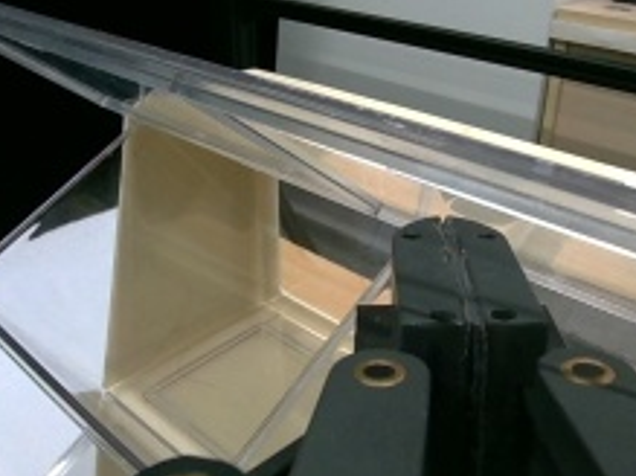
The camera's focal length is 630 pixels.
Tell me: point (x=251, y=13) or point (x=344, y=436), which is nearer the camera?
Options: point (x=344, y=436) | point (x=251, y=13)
point (x=344, y=436)
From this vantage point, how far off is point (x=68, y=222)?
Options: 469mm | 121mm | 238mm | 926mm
238mm
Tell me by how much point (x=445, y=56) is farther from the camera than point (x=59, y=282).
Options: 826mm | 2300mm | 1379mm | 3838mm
1379mm
